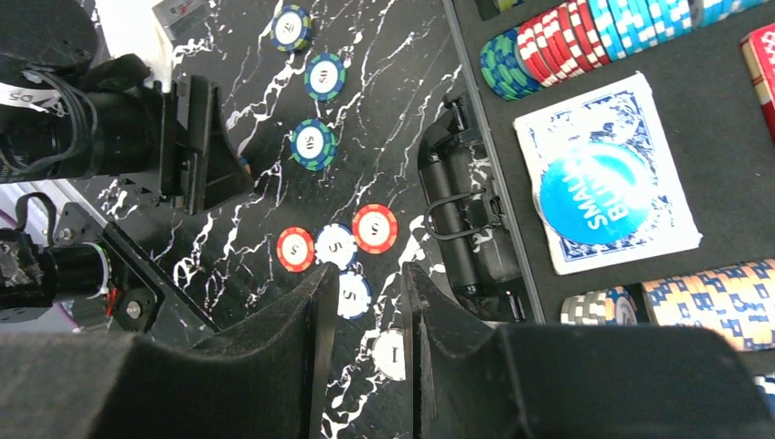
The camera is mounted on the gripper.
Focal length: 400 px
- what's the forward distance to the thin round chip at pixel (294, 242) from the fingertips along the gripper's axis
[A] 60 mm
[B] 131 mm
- B
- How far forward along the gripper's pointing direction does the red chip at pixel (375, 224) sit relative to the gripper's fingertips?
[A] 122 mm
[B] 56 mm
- A
